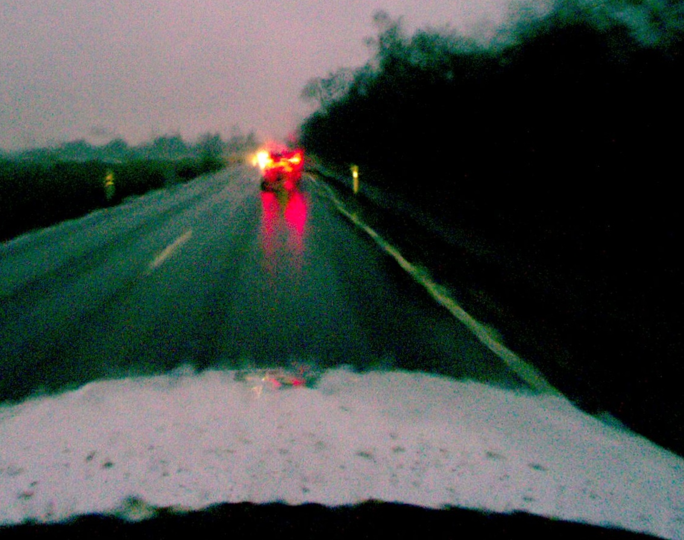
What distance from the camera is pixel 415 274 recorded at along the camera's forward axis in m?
7.49

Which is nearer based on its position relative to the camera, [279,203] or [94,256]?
[94,256]

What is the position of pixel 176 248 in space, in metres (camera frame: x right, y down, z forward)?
(-2.67, -0.31, 9.36)

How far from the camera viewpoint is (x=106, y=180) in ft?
64.7

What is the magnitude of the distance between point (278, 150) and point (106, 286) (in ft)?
57.5

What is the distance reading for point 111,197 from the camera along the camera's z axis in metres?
19.9

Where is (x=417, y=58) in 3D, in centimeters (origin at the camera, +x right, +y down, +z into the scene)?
(392, -1060, 2912)

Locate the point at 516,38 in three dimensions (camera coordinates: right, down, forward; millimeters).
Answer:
(5228, -6765, 17219)

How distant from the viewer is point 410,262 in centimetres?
810

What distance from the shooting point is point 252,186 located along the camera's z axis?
924 inches

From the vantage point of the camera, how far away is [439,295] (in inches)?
262

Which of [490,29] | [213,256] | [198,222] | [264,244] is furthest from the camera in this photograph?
[490,29]

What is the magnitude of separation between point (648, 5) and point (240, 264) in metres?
10.3

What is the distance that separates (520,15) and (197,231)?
14688mm

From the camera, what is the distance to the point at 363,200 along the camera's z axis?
17.2 metres

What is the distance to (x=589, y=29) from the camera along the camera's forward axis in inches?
512

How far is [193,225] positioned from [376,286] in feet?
19.0

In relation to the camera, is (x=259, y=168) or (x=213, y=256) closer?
(x=213, y=256)

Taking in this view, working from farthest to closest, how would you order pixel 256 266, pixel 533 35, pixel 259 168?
pixel 259 168
pixel 533 35
pixel 256 266

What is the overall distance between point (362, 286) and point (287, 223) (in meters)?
17.4

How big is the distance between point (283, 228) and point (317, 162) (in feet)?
9.81

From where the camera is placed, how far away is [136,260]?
805 centimetres

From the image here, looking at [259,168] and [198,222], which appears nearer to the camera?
[198,222]
